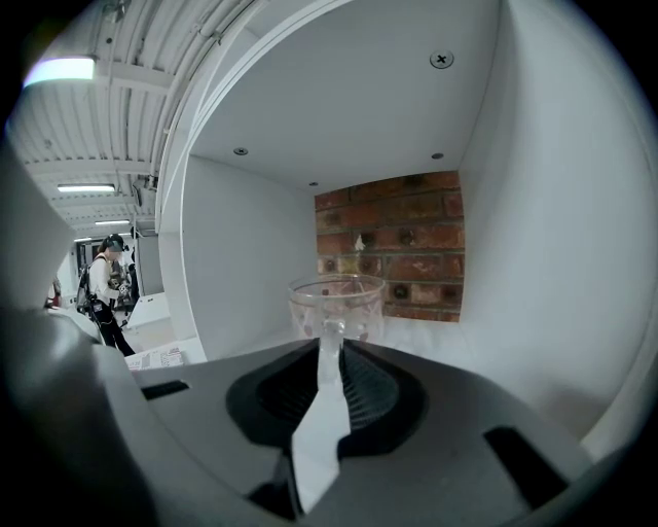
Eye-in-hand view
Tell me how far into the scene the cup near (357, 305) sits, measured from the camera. Somewhere near 11.9 centimeters.
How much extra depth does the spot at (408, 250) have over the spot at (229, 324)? Around 14.0 centimeters, I think.
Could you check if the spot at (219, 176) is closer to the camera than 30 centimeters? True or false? true
